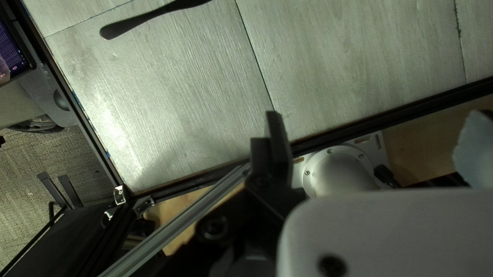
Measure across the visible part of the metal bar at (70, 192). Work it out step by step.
Actual size ≈ 19.7 cm
Edges: (61, 175), (78, 207)
Size in the image = √((78 - 61)² + (207 - 175)²) = 36 px
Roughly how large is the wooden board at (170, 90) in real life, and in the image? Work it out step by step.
Actual size ≈ 30.1 cm
Edges: (133, 1), (203, 169)
Size in the image = √((203 - 133)² + (169 - 1)²) = 182 px
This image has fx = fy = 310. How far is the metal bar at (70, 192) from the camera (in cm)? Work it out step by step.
Depth = focal length · actual size / size in the image = 310 · 19.7 / 36 = 169.6 cm
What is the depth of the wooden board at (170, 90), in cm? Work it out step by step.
Depth = focal length · actual size / size in the image = 310 · 30.1 / 182 = 51.3 cm
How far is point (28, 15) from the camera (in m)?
0.481
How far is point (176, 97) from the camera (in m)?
0.521
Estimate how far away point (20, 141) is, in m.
1.547
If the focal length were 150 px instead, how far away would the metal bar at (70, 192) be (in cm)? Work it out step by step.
Depth = focal length · actual size / size in the image = 150 · 19.7 / 36 = 82.1 cm
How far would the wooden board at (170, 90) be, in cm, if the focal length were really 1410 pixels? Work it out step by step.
Depth = focal length · actual size / size in the image = 1410 · 30.1 / 182 = 233.2 cm
